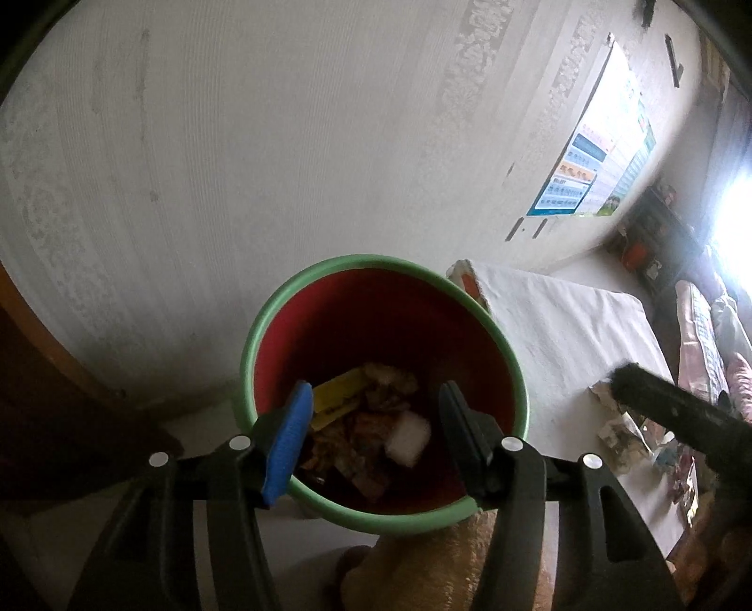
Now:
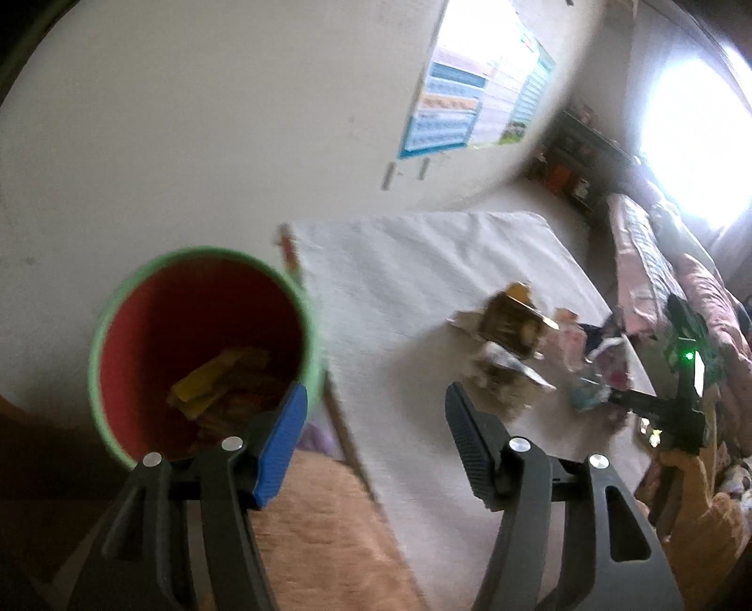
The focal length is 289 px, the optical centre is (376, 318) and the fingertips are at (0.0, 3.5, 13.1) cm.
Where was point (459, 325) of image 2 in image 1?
[598, 393]
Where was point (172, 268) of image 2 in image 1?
[365, 271]
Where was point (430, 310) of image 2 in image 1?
[579, 377]
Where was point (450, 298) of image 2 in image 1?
[589, 368]
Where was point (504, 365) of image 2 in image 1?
[631, 431]
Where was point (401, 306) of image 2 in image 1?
[562, 369]
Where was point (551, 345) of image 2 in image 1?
[650, 420]
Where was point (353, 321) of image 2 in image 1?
[532, 376]
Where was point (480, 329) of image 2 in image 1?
[616, 399]
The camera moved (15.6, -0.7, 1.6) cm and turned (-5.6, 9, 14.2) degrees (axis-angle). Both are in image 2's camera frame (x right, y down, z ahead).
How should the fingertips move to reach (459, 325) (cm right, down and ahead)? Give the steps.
In image 1: (598, 393)
Lens distortion: too large to triangulate
Depth by eye ≈ 31.0 cm
Right of the camera ≈ 9.2 cm
Down from the camera ≈ 0.8 cm
From the fingertips = (right, down, depth) - fingertips = (9.2, 0.8, 31.0) - (0.0, 3.5, 13.1) = (9.2, -2.7, 17.9) cm
Is that point where the fingertips would close? no
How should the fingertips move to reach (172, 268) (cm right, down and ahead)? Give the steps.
In image 1: (365, 271)
Lens distortion: too large to triangulate
Depth by eye ≈ 25.3 cm
Right of the camera ≈ -22.2 cm
Down from the camera ≈ -5.4 cm
From the fingertips = (right, down, depth) - fingertips = (-22.2, -5.4, 25.3) - (0.0, 3.5, 13.1) = (-22.2, -8.9, 12.2) cm
Is that point where the fingertips would close? no
